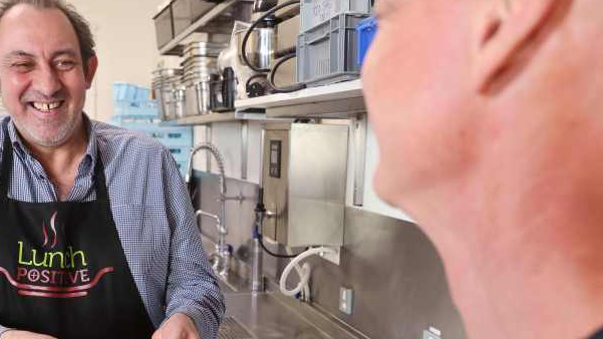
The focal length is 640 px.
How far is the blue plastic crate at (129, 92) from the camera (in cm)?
549.6
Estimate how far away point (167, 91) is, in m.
4.188
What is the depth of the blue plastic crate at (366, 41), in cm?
154.8
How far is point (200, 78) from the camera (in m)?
3.369
